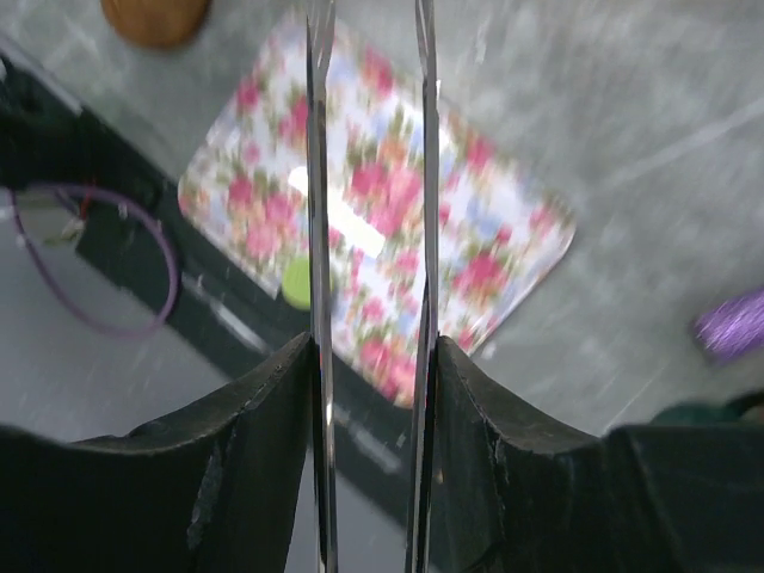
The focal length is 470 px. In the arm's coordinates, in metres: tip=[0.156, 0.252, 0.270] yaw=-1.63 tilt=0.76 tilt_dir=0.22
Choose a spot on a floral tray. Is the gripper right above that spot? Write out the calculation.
Floral tray: at (505, 229)
Where the gripper would land: (464, 261)
Gap right in the image: about 0.032 m
Gap up in the image: about 0.027 m
Image right, in the arm's axes = (cos(yaw), sin(yaw)) = (cos(-1.63), sin(-1.63)) = (-0.059, -0.998)
Image up, in the arm's axes = (-sin(yaw), cos(yaw)) = (0.998, -0.059)
Move = gap right * image right + gap up * image up = 0.032 * (-0.059, -0.998) + 0.027 * (0.998, -0.059) = (0.025, -0.034) m
New position = tip + move = (0.156, 0.252) + (0.025, -0.034) = (0.181, 0.218) m
Length of the move = sqrt(0.025^2 + (-0.034)^2) = 0.042 m
Lined up (within 0.02 m)? 0.042 >= 0.02, so no
